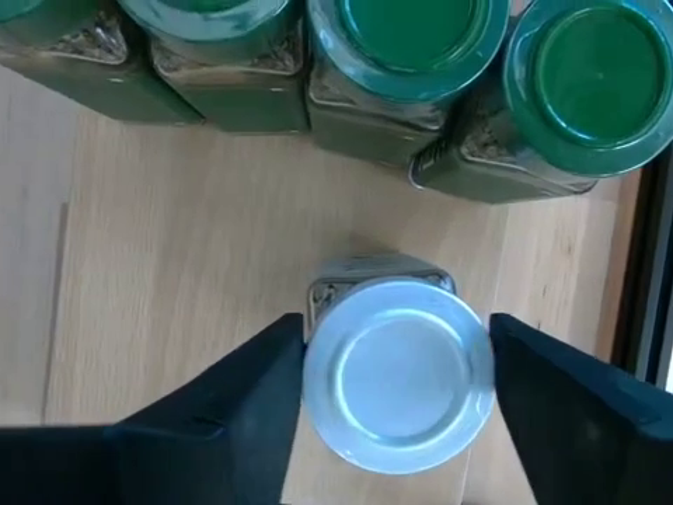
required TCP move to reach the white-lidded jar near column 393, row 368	Left 0 centimeters; down 0 centimeters; back 1 centimeter
